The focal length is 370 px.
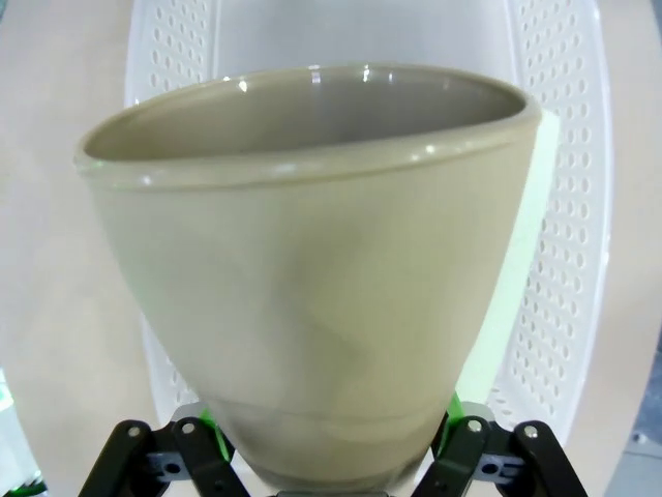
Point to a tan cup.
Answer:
(310, 280)

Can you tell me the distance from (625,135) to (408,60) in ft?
0.54

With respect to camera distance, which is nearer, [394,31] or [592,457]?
[394,31]

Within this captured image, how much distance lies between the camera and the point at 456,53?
0.19 metres

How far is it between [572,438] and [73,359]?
15.86 inches

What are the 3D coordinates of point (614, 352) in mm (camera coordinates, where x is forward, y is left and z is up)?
(222, -214, -68)

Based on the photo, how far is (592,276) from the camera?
0.14 meters

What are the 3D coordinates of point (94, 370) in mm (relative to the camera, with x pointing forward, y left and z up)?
(241, 183, -83)

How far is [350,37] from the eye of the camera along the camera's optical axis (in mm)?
196

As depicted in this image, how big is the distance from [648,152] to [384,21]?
0.21 metres

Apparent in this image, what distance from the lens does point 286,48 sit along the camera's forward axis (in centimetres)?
19.8

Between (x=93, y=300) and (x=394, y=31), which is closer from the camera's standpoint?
(x=394, y=31)

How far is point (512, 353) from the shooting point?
220 millimetres

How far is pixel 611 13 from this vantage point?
177 mm

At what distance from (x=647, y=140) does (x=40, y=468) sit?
63.1cm

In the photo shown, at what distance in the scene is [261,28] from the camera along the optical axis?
0.643ft

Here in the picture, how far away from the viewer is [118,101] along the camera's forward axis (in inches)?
8.12

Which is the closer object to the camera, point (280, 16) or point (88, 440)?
point (280, 16)
